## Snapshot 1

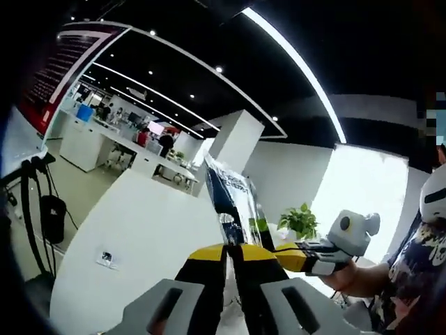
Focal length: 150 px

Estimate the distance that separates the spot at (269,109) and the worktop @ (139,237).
310 centimeters
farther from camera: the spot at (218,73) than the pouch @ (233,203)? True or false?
true
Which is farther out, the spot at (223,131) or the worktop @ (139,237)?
the spot at (223,131)
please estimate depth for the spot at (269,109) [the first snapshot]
279 centimeters
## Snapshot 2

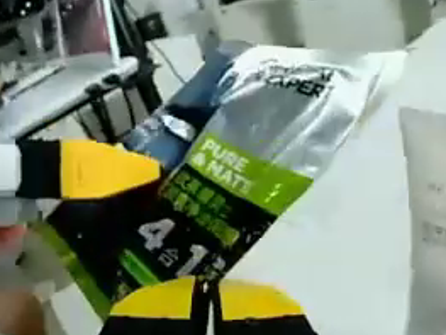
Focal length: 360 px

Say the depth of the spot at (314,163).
13 centimeters
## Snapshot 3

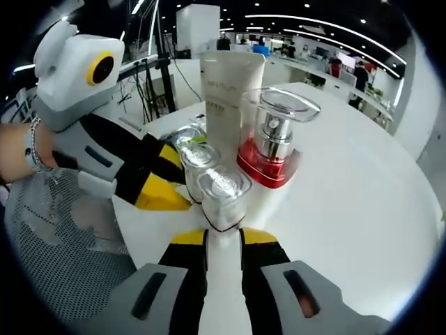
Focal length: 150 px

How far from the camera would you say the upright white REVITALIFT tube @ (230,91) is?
9 centimeters
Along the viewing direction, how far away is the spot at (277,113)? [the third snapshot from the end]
279 centimeters
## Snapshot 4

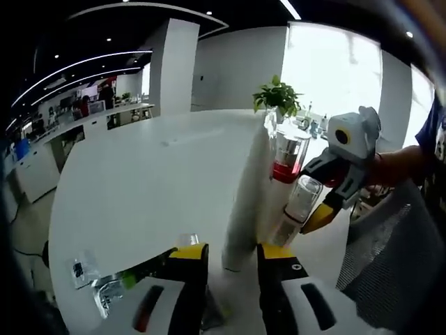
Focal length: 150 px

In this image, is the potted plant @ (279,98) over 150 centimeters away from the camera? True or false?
false
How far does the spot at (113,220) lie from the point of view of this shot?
19 centimeters
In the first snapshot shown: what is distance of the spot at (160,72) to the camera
288 centimeters
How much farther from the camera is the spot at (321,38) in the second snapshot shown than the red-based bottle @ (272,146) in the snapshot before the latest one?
269 centimeters
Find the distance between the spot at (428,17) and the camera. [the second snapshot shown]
273 centimeters
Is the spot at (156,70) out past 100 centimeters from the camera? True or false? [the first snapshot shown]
true
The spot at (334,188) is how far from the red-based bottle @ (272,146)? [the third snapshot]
24 centimeters
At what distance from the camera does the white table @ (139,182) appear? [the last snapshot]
30 centimeters
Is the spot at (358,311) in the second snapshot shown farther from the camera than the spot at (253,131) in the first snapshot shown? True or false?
false
